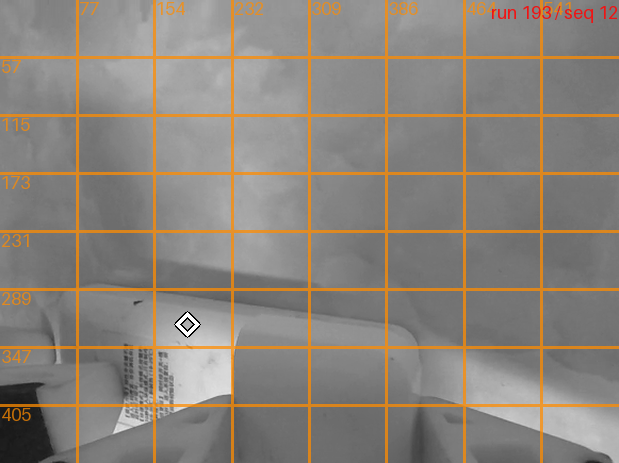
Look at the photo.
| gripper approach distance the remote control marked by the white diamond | 3.8 cm |
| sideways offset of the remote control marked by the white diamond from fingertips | 4.2 cm to the left |
